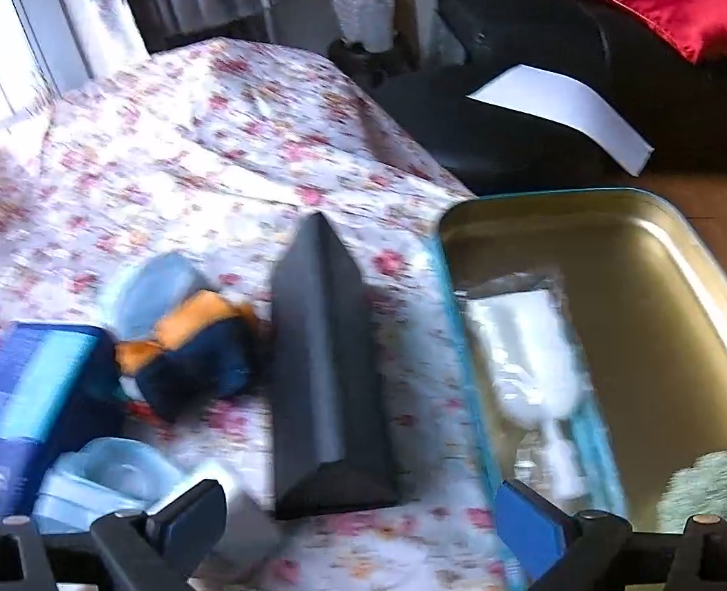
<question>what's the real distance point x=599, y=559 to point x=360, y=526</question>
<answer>I'd say 6.9 in.</answer>
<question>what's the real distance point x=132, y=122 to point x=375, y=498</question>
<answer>I'd say 20.3 in.</answer>
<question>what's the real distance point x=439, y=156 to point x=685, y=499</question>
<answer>I'd say 19.4 in.</answer>
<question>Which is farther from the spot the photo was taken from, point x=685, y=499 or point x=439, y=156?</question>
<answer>Farther: point x=439, y=156</answer>
